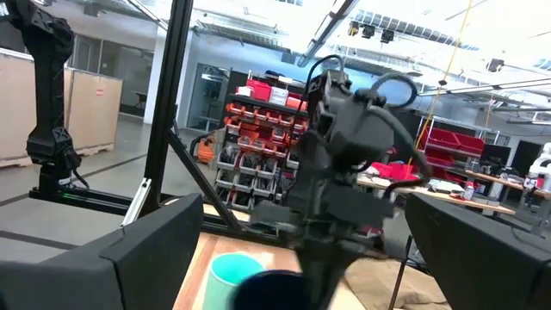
[request] How far is point (195, 86) from where the picture was taken? Tell me briefly.
[reply] Point (195, 86) has a depth from the camera of 489cm.
[request] From where this photo was taken, how far away is point (3, 158)? Tell me briefly.
[reply] From the viewpoint of this photo, point (3, 158) is 264cm away.
[request] Need to know how much deeper point (487, 101) is than point (357, 111). Tell me briefly.
[reply] In this image, point (487, 101) is behind point (357, 111) by roughly 437cm.
[request] At what distance from the camera does point (340, 46) appear? Tell me briefly.
[reply] Point (340, 46) has a depth from the camera of 446cm.
